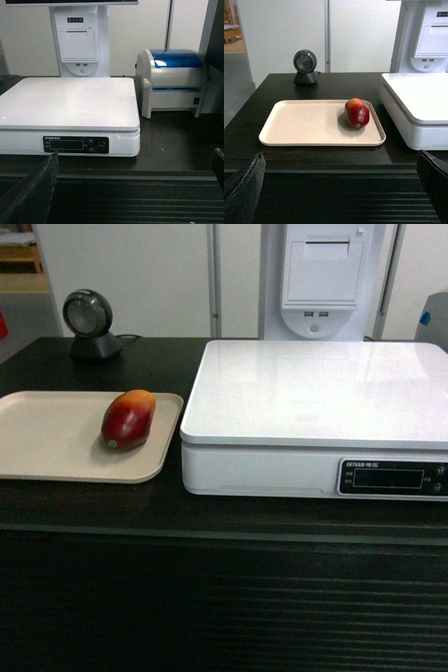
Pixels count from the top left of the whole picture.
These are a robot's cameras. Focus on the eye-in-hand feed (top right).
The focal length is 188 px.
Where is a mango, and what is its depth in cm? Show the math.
Location: (357, 112)
Endpoints: (346, 119), (367, 106)
Size in the image = sqrt((367 - 346)^2 + (119 - 106)^2) = 25 px
Real size: about 6.5 cm
Distance from the camera = focal length * real size / size in the image = 188 * 6.5 / 25 = 48.9 cm
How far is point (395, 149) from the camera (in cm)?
41.8
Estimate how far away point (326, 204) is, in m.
0.436
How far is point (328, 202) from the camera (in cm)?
43.3
